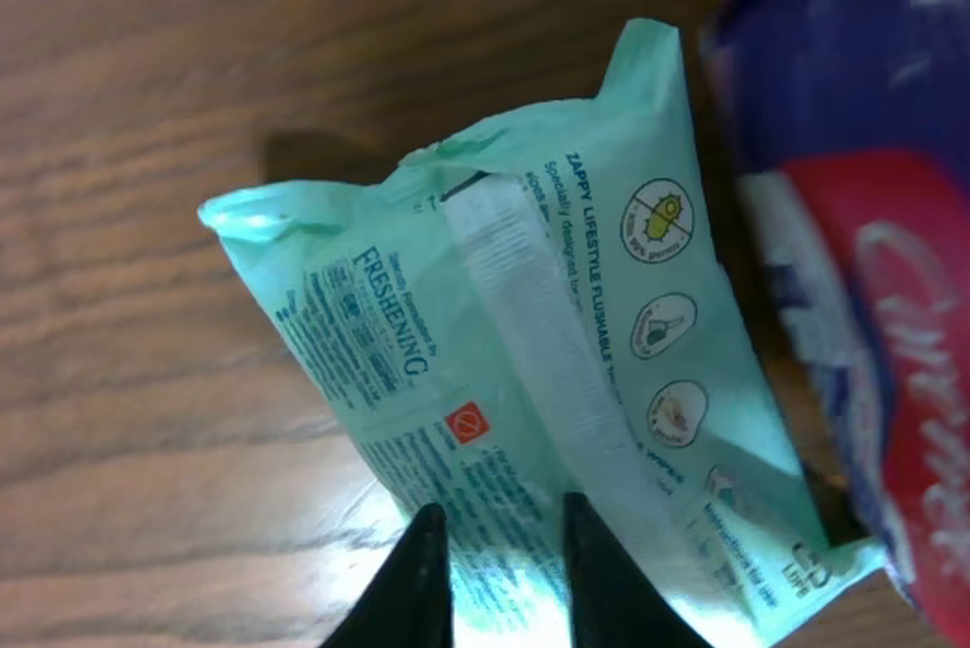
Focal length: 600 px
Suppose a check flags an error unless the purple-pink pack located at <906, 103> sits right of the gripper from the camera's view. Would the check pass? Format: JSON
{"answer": "yes"}
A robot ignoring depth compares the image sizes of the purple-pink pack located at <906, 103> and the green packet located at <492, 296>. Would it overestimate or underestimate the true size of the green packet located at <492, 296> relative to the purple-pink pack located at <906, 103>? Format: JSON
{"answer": "underestimate"}
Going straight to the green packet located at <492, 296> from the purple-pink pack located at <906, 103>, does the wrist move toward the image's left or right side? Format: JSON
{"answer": "left"}
